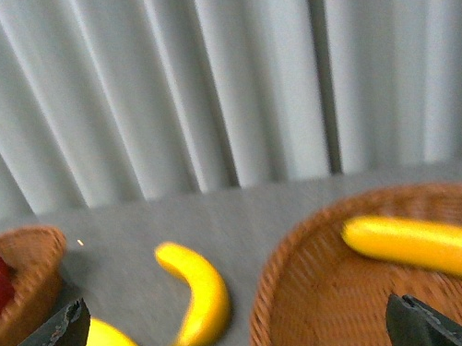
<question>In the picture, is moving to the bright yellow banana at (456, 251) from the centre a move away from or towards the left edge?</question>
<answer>away from</answer>
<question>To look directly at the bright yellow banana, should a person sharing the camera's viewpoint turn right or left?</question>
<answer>right</answer>
